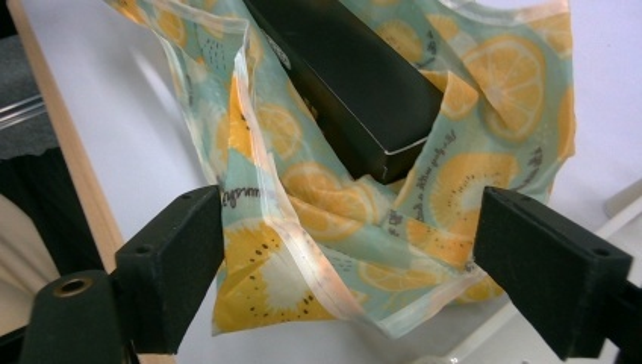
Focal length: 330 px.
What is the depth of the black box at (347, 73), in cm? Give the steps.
Physical size ≈ 5.3 cm
Edge pixels: (306, 100), (389, 47)
Size in pixels = √((389 - 306)² + (100 - 47)²) = 98 px
Depth = focal length · physical size / size in pixels = 330 · 5.3 / 98 = 17.8 cm
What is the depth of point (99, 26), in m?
0.268
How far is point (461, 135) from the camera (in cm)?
15.6
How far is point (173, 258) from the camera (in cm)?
6.7
